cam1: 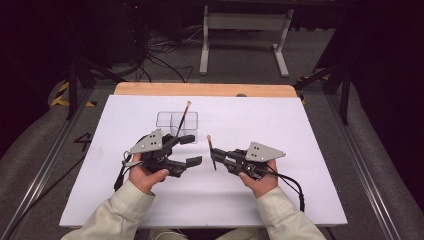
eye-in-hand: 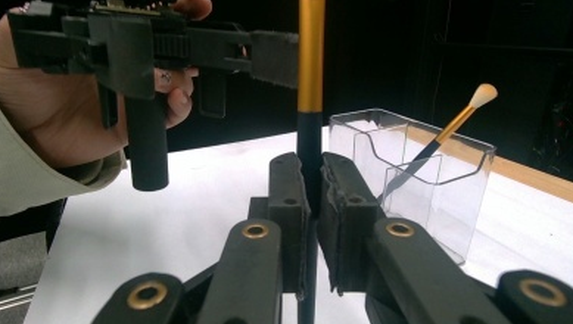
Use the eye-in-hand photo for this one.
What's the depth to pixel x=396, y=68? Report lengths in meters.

1.44

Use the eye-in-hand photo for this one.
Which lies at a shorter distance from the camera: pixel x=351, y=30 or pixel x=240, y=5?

pixel x=240, y=5

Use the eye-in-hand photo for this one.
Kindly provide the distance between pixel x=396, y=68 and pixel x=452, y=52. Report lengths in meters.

0.23

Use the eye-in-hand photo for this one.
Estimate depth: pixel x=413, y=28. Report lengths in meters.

1.37

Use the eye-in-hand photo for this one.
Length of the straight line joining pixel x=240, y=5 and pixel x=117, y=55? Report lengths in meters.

1.02

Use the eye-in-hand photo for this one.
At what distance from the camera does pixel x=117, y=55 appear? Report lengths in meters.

0.10

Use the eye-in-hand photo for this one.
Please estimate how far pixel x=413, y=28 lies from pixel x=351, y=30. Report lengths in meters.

0.31

